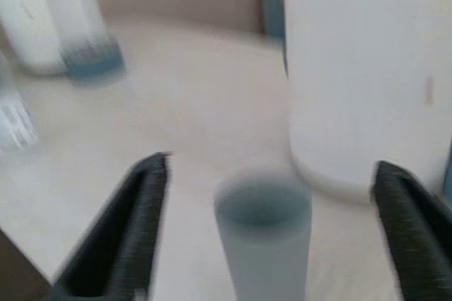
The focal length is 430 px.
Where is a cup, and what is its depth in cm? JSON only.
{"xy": [263, 245], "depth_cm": 29.8}
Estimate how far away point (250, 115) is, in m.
0.703
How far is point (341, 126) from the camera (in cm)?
44.4
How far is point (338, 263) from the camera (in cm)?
41.7
